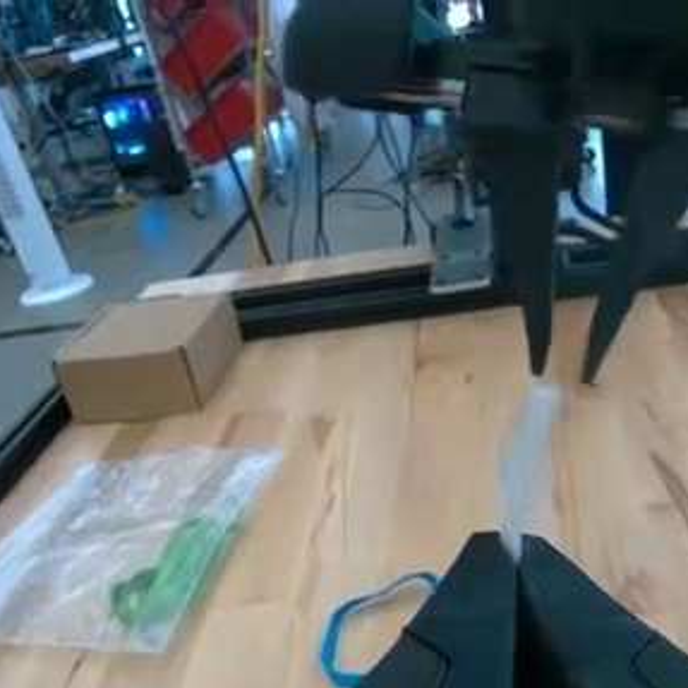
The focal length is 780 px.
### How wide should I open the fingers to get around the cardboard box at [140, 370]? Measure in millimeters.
I'd put it at 138 mm.

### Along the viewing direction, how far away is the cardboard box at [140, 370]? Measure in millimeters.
Its depth is about 558 mm.

